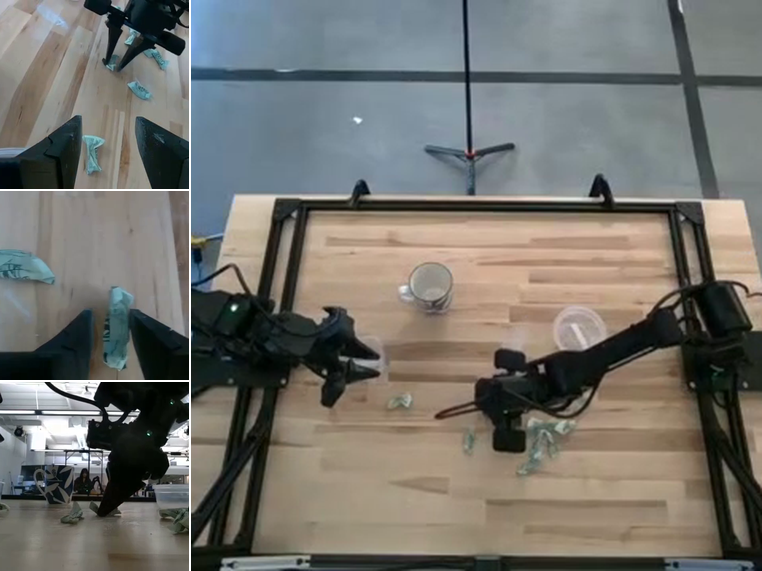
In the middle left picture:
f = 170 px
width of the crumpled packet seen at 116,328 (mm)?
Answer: I'd say 13 millimetres.
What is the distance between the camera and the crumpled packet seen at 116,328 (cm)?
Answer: It's 8.6 centimetres away.
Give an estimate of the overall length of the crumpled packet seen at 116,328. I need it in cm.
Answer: I'd say 4.0 centimetres.
